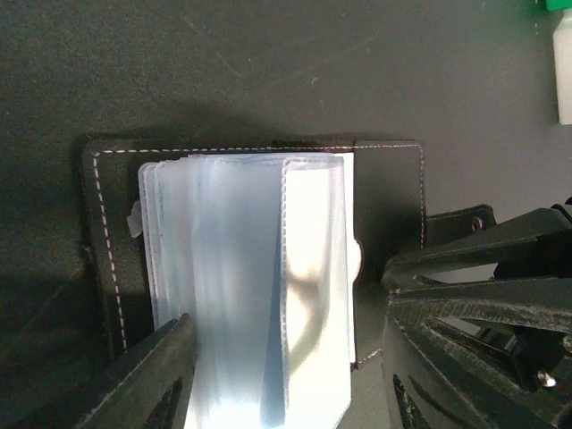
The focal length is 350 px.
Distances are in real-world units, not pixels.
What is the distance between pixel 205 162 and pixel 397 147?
0.120m

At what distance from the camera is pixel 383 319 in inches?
7.04

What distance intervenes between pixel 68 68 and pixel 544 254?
181 mm

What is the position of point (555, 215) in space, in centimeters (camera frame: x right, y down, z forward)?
(11.7, -0.1, 15.2)

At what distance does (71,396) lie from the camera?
0.182ft

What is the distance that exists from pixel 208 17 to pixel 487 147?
227mm

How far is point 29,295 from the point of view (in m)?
0.082

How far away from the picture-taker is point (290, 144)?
0.434 ft

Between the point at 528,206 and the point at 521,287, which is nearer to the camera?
the point at 521,287

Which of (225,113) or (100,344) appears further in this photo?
(225,113)

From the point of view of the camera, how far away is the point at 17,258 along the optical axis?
0.080 metres

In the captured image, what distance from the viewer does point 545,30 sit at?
0.327m

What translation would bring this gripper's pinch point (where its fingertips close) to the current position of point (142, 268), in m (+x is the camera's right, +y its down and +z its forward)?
(-0.041, -0.019, 0.004)

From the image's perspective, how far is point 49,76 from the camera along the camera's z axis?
0.270 ft

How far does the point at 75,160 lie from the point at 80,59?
2.5cm

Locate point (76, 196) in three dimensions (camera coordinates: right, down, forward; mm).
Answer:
(-53, -5, 87)

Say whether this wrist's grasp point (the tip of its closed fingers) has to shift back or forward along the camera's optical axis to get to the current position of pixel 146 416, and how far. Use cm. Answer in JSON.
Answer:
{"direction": "back", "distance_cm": 3.0}

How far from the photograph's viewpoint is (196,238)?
91 millimetres

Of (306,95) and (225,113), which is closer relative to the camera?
(225,113)

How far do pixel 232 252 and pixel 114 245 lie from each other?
33 mm

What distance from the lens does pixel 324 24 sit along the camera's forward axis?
0.140m

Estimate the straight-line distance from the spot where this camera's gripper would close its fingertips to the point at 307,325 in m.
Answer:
0.007

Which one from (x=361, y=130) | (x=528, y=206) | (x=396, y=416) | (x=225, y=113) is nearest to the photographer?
(x=396, y=416)

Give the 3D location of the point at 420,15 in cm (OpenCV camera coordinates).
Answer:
(7.1, -10.8, 18.6)

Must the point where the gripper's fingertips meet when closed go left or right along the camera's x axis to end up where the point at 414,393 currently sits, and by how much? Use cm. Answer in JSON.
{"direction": "right", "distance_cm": 2.6}

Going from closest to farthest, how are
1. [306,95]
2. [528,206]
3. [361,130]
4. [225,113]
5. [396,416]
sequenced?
[396,416], [225,113], [306,95], [361,130], [528,206]
